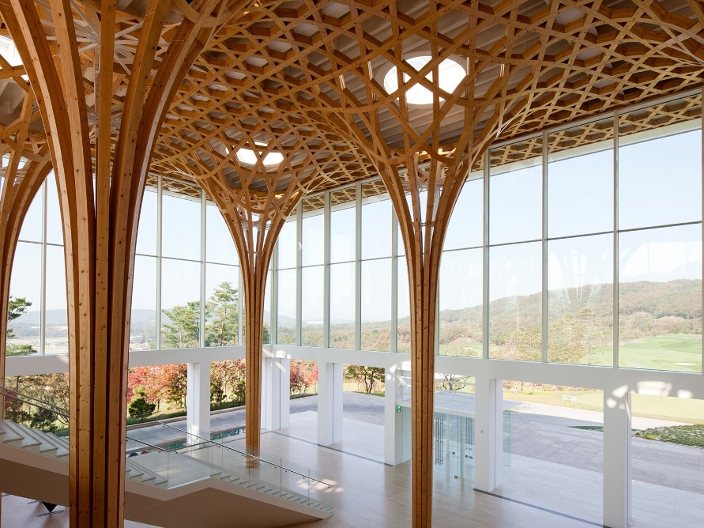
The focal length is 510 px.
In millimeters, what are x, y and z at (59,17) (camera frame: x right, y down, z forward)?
(-3438, -2898, 6129)

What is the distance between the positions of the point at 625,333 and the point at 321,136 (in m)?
12.3

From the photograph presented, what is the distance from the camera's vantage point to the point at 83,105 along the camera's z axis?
21.7 feet

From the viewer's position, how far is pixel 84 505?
663 centimetres

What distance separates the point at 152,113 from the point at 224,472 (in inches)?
427

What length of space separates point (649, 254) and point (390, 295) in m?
11.0

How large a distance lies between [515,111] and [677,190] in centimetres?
576

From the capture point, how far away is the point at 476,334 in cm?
2019

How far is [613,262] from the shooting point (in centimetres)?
1676

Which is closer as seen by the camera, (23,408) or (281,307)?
(23,408)

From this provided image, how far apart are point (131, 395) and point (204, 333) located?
507 centimetres

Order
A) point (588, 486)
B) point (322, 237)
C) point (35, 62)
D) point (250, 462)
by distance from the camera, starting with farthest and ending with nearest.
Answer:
1. point (322, 237)
2. point (588, 486)
3. point (250, 462)
4. point (35, 62)

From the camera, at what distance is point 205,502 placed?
14.4 metres

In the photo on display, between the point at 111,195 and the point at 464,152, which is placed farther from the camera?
the point at 464,152

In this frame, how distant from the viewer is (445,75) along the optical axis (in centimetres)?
1479

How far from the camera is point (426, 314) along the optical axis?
14871mm

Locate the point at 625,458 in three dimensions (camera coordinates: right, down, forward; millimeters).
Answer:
(8472, 6010, 15597)

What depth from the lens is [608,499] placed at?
15.8m

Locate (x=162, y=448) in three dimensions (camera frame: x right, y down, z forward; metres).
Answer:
(-4.75, 4.63, 12.99)

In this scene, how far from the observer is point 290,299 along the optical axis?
95.3 feet

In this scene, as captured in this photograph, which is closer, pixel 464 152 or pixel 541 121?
pixel 464 152

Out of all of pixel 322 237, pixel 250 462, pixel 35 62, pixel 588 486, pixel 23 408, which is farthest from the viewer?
pixel 322 237

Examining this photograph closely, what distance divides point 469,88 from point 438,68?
1.06m
